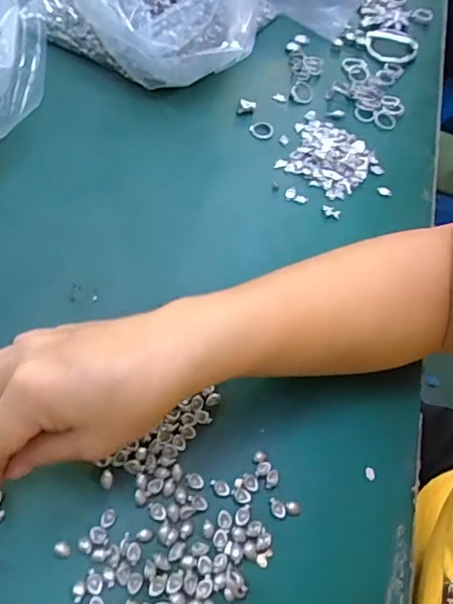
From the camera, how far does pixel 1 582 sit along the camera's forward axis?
0.267 metres

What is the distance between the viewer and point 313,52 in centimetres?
54.1

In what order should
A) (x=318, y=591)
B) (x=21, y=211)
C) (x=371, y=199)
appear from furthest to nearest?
(x=371, y=199), (x=21, y=211), (x=318, y=591)

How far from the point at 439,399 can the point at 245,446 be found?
0.850ft

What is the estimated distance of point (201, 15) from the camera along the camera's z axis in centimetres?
44.9

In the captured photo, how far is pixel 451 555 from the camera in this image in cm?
27.0

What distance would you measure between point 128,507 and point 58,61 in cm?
41.7

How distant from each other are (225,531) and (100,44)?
0.437 metres

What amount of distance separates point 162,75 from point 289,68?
14.8cm

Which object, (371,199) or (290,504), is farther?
(371,199)

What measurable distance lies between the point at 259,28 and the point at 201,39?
0.125m

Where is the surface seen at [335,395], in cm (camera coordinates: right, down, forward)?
(7.3, 6.2, 34.2)

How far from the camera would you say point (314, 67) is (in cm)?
52.3

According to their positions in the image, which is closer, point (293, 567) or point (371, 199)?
point (293, 567)

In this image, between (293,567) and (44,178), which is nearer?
(293,567)

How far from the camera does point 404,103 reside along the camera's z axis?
1.653ft

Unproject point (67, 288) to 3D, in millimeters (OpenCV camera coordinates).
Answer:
(-114, -10, 368)

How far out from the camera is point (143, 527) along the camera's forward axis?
288 mm

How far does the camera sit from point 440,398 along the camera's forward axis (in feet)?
1.616

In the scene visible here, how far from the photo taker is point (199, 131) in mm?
458

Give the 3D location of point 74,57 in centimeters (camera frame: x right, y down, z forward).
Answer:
(-15.1, -24.2, 49.8)

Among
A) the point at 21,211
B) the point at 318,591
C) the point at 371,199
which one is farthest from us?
the point at 371,199
